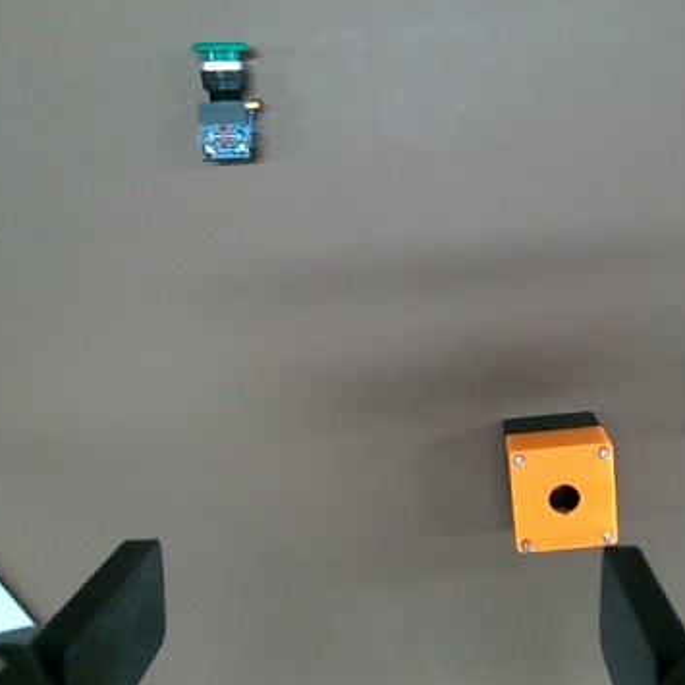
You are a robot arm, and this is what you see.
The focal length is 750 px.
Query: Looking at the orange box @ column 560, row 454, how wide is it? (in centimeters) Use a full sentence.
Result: The orange box @ column 560, row 454 is approximately 7.3 centimeters in width.
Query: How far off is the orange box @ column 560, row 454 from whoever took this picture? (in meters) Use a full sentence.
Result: The orange box @ column 560, row 454 sits 0.518 meters from the camera.
